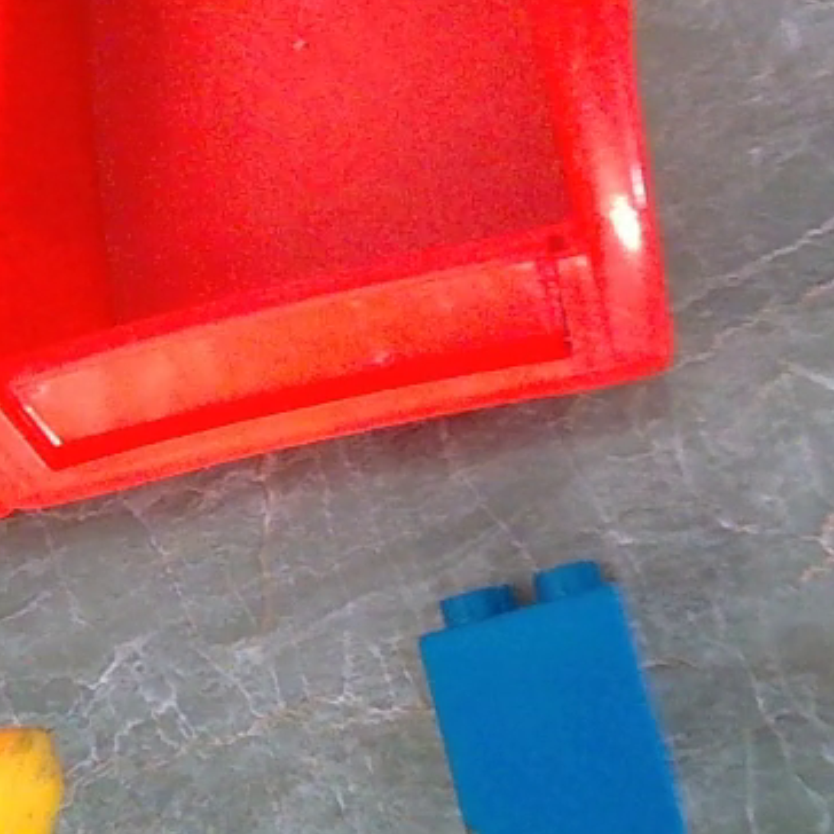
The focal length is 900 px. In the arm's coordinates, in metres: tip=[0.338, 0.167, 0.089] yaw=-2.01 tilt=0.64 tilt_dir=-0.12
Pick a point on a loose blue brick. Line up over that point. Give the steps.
Loose blue brick: at (551, 732)
Spot straight below the gripper: (548, 713)
Gap right in the picture ~ 0.000 m
Gap up in the picture ~ -0.003 m
Picture right, in the arm's axes = (cos(yaw), sin(yaw)) = (cos(-2.01), sin(-2.01)) = (-0.425, -0.905)
Picture up, in the arm's axes = (-sin(yaw), cos(yaw)) = (0.905, -0.425)
Move = gap right * picture right + gap up * picture up = 0.000 * (-0.425, -0.905) + (-0.003) * (0.905, -0.425) = (-0.003, 0.001) m
Target = tip + move = (0.338, 0.167) + (-0.003, 0.001) = (0.335, 0.168) m
Length of the move = sqrt((-0.003)**2 + 0.001**2) = 0.003 m
Lined up before moving (within 0.02 m)? 0.003 < 0.02, so yes
